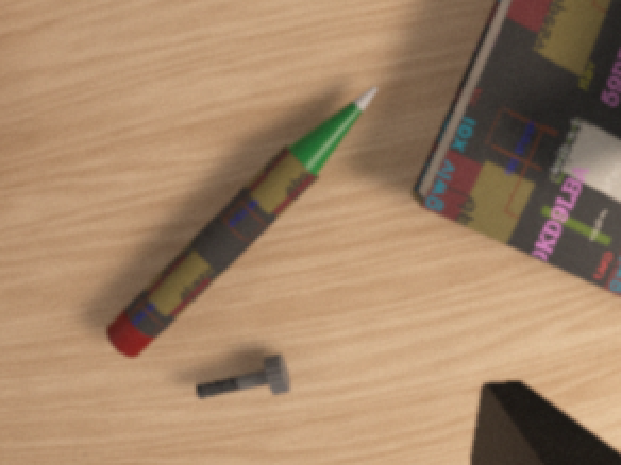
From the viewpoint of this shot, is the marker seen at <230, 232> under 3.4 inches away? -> no
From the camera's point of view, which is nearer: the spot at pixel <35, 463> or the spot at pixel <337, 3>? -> spot at pixel <337, 3>
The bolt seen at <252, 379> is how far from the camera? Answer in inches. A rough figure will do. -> 9
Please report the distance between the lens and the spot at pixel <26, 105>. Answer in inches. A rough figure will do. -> 8
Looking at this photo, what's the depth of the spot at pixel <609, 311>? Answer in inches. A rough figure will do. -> 9
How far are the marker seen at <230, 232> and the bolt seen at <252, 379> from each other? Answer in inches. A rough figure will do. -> 2
